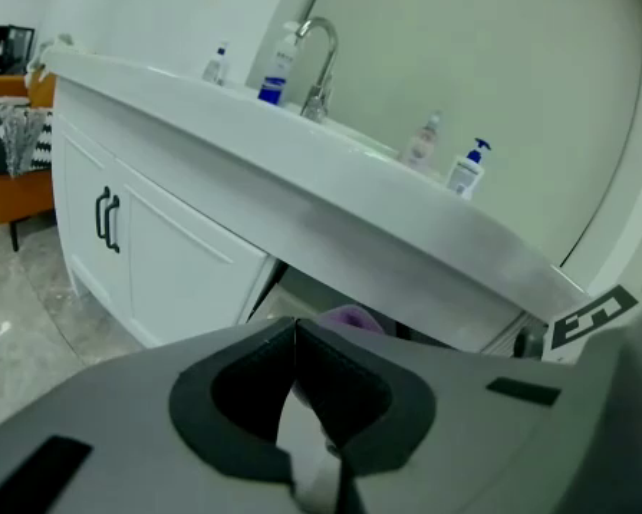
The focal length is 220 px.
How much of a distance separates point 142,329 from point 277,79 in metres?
0.718

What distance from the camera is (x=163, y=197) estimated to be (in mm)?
229

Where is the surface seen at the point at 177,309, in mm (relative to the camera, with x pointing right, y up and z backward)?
(-243, -100, -331)

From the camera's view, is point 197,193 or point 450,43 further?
point 450,43

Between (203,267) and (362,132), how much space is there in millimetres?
695

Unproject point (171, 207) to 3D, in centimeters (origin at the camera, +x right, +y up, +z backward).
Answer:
(-19.0, 5.7, -23.3)

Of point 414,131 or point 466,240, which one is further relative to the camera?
point 414,131

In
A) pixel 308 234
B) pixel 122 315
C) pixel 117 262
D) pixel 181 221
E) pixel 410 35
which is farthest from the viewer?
pixel 410 35

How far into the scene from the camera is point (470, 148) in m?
0.640

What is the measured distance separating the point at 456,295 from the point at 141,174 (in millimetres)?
408

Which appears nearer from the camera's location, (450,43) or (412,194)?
(412,194)

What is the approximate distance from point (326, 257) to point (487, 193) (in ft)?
2.670

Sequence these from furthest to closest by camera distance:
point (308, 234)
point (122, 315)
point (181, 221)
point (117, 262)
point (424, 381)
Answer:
point (122, 315), point (117, 262), point (181, 221), point (308, 234), point (424, 381)

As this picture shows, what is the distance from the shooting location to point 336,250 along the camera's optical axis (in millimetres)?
213

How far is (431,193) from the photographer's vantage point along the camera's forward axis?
13.7cm

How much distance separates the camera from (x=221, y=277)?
0.266 metres

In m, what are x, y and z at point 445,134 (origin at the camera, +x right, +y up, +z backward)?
(0.451, 0.405, -0.635)

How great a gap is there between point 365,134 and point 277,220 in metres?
0.655

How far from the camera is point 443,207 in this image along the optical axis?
0.460ft

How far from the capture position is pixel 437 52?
49.9 cm

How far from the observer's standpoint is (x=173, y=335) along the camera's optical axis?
0.380 meters

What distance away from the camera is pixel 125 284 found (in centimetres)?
35.5

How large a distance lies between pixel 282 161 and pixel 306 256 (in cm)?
10.4
